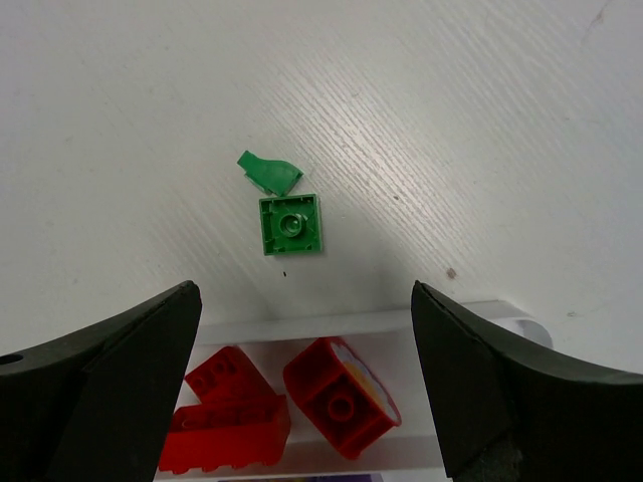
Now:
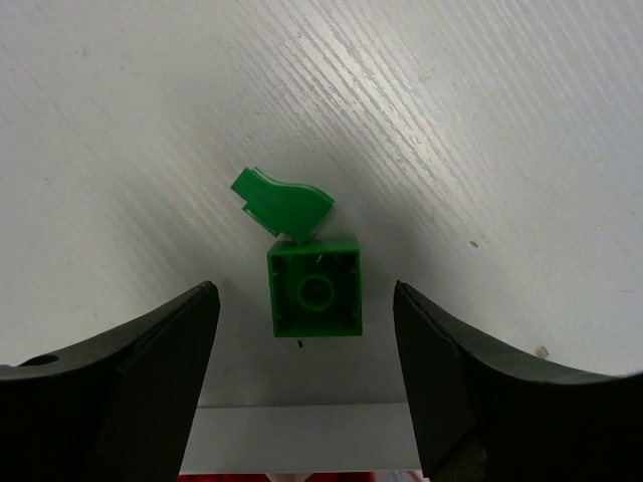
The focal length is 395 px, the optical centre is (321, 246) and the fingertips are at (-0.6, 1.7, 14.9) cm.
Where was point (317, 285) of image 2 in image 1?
[291, 219]
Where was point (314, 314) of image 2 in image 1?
[290, 238]
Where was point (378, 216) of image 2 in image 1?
[332, 181]
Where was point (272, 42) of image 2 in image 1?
[262, 78]
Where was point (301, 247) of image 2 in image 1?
[281, 196]
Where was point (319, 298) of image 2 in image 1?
[293, 228]
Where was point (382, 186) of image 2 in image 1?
[333, 162]
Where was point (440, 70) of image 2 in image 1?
[364, 90]
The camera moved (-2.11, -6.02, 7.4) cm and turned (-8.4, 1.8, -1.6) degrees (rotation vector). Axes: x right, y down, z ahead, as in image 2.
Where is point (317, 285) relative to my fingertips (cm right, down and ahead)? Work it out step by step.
Same point in image 1: (291, 219)
Lens distortion: small
Without the rotation = (291, 219) rotated by (8.4, -1.8, 1.6) degrees = (279, 159)
Shift in y = 159 - 285 = -126 px
Pixels from centre = 159 - 246 = -87 px
Depth = (focal length · move down - pixels from centre · move ahead) / shift = (395 · (-6.02) - (-87) · 7.4) / (-126) = (-2377.9 - (-643.8)) / (-126) = -1734.1 / (-126) = 13.8 cm
Right of the camera = (x - centre x) · depth / focal length = (317 - 321) · 13.8 / 395 = -0.1 cm
Down from the camera = (y - centre y) · depth / focal length = (285 - 246) · 13.8 / 395 = 1.4 cm
Offset = (right, down, depth) - fingertips = (-0.1, 1.4, 13.8) - (-0.6, 1.7, 14.9) = (0.5, -0.3, -1.1) cm
Between the fingers? maybe
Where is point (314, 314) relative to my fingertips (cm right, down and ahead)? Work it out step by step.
Same point in image 1: (290, 238)
Lens distortion: small
Without the rotation = (290, 238) rotated by (8.4, -1.8, 1.6) degrees = (278, 178)
Shift in y = 178 - 314 = -136 px
Pixels from centre = 178 - 246 = -68 px
Depth = (focal length · move down - pixels from centre · move ahead) / shift = (395 · (-6.02) - (-68) · 7.4) / (-136) = (-2377.9 - (-503.2)) / (-136) = -1874.7 / (-136) = 13.8 cm
Right of the camera = (x - centre x) · depth / focal length = (314 - 321) · 13.8 / 395 = -0.2 cm
Down from the camera = (y - centre y) · depth / focal length = (314 - 246) · 13.8 / 395 = 2.4 cm
Offset = (right, down, depth) - fingertips = (-0.2, 2.4, 13.8) - (-0.6, 1.7, 14.9) = (0.4, 0.7, -1.1) cm
Between the fingers? yes
